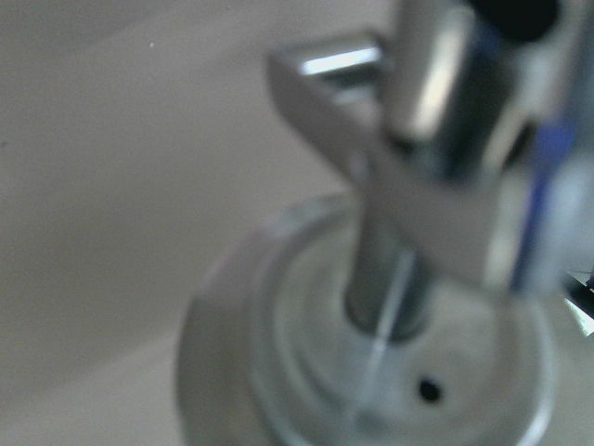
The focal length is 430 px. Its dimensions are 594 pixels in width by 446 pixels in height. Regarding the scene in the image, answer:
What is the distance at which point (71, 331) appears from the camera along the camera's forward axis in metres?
0.349

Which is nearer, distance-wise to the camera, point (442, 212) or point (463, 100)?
point (463, 100)

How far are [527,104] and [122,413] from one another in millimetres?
494

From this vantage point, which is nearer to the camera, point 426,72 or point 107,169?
point 426,72

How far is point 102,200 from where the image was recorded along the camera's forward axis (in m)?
0.287

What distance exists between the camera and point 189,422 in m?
0.207

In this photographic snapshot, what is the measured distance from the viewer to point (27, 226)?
272 millimetres

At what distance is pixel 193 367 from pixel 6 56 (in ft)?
0.588

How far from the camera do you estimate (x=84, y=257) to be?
1.017 feet

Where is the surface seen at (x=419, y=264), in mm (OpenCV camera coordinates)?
(51, 18, 182)

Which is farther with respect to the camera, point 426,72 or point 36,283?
point 36,283

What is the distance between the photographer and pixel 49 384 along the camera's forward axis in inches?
14.79

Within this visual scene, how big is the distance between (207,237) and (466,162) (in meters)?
0.271

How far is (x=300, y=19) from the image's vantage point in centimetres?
27.8

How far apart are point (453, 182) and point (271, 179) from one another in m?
0.233

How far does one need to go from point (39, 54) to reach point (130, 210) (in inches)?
4.63

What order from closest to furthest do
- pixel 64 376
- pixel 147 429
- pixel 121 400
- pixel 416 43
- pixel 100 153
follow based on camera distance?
pixel 416 43 → pixel 100 153 → pixel 64 376 → pixel 121 400 → pixel 147 429

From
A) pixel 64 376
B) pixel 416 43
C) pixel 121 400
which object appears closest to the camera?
pixel 416 43

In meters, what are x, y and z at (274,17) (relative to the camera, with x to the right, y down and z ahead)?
(-0.015, -0.127, 0.268)

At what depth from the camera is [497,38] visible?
110 mm

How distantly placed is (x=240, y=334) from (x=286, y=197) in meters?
0.187

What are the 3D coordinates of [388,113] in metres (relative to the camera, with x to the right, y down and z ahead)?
(0.028, -0.034, 0.134)

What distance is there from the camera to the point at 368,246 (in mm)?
180
